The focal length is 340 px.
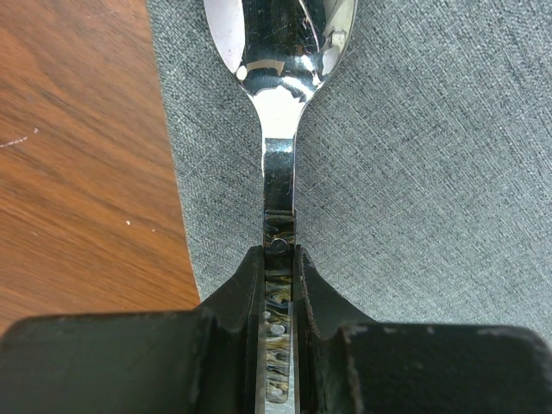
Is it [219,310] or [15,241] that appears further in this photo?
[15,241]

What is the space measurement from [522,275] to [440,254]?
4.7 cm

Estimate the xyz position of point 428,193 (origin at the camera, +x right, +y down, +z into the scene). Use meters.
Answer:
(0.062, -0.008, 0.143)

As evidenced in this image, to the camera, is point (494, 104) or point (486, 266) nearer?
point (494, 104)

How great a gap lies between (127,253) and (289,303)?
91 mm

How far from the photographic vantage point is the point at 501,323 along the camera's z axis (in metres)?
0.190

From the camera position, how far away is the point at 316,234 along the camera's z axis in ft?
0.515

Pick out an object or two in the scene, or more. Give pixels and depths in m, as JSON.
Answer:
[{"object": "bowl", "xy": [280, 34], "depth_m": 0.092}]

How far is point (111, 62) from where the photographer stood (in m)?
0.119

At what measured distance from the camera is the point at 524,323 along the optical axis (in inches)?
7.44

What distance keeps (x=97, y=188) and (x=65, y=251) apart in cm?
4.7

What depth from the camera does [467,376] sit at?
0.099ft

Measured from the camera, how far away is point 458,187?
0.463 ft

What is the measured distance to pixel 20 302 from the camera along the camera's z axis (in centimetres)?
19.6

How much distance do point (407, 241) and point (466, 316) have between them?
0.069 meters

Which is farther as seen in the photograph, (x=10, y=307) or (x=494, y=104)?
(x=10, y=307)

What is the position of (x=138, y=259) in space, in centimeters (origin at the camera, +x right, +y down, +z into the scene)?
(-7.4, 2.4, 17.3)

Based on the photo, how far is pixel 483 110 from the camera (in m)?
0.122
